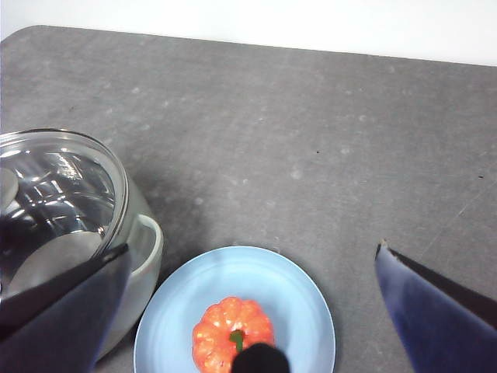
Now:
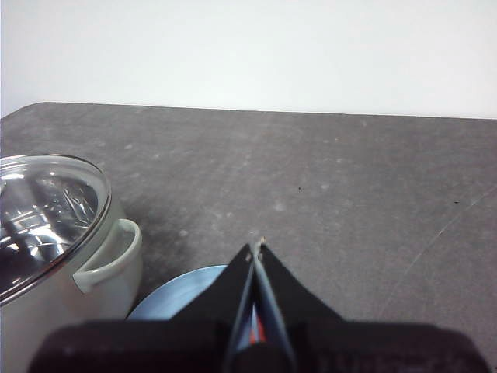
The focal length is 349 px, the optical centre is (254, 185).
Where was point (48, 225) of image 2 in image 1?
[63, 196]
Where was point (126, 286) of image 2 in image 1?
[149, 273]
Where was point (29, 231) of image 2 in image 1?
[43, 203]
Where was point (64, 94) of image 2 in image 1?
[60, 17]
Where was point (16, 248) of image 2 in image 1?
[34, 221]
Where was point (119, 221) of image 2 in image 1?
[139, 216]
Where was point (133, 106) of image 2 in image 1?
[136, 35]
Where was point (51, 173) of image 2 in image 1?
[59, 149]
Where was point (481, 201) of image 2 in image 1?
out of view
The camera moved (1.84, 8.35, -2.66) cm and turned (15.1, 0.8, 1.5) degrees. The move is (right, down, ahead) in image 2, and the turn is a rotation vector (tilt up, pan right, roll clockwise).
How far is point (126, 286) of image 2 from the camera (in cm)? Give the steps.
Match in image 1: (149, 273)
Lens distortion: small
Corrected for the turn = (149, 273) rotated by (-15.1, -0.8, -1.5) degrees = (135, 384)
Shift in y = 384 - 286 = 98 px
Pixels from centre = 384 - 185 = 199 px
Depth = (focal length × move down - pixels from centre × move ahead) / shift = (349 × 8.35 - 199 × (-2.66)) / 98 = (2914.15 - (-529.34)) / 98 = 3443.49 / 98 = 35.1 cm
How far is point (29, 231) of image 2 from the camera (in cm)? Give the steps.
Match in image 1: (43, 203)
Lens distortion: small
Corrected for the turn = (43, 203) rotated by (-15.1, -0.8, -1.5) degrees = (27, 305)
Shift in y = 305 - 231 = 74 px
Pixels from centre = 305 - 185 = 120 px
Depth = (focal length × move down - pixels from centre × move ahead) / shift = (349 × 8.35 - 120 × (-2.66)) / 74 = (2914.15 - (-319.2)) / 74 = 3233.35 / 74 = 43.7 cm
